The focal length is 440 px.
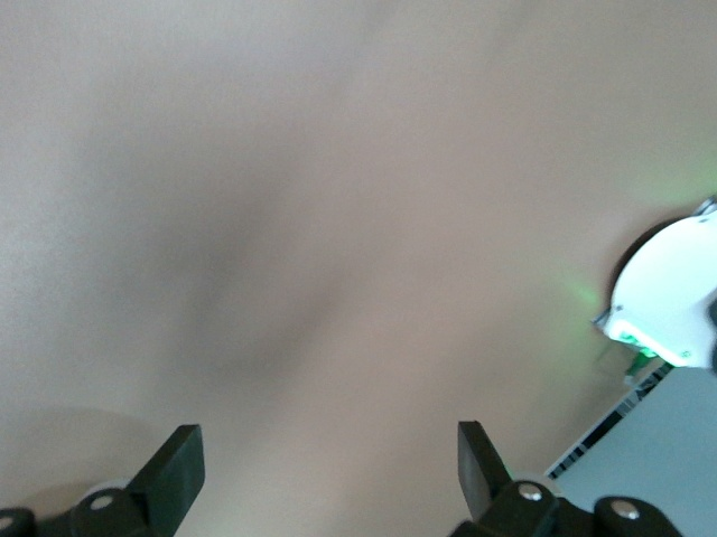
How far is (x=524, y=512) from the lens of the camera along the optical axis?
97 mm

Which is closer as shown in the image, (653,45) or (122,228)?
(122,228)

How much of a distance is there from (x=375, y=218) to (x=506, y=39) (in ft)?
0.53

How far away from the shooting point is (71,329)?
12.60 inches

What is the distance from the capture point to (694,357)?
0.42 metres

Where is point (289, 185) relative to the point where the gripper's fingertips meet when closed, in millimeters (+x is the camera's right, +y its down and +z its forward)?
(-41, -122, 153)

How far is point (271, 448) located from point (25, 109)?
0.36 metres

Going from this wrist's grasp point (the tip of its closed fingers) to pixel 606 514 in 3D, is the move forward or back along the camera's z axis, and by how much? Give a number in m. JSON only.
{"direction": "back", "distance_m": 0.069}

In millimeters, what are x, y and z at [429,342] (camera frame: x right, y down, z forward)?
(70, 75, 445)

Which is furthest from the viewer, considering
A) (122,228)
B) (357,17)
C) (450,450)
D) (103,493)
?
(450,450)

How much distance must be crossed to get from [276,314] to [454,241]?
170 mm

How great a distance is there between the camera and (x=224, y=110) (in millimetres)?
278

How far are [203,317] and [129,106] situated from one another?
0.538 ft

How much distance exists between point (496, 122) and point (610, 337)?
32.5 cm

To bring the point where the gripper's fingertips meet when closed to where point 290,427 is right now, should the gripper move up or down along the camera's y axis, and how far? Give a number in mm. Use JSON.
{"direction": "down", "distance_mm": 102}

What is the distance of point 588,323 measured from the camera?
513mm

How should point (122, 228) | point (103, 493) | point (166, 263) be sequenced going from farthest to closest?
point (166, 263)
point (122, 228)
point (103, 493)

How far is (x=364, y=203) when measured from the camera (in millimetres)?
343

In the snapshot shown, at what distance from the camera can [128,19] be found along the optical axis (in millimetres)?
240

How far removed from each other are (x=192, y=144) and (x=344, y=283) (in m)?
0.16

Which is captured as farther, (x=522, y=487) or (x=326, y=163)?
(x=326, y=163)

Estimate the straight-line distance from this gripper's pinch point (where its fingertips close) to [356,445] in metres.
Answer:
0.36

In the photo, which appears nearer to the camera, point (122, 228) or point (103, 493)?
point (103, 493)

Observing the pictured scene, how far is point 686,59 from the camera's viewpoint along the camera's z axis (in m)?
0.37

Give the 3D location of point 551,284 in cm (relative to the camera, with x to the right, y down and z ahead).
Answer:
(20.2, 1.5, 45.9)

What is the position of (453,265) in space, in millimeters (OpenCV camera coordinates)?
(85, -4, 403)

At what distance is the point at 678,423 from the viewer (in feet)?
1.83
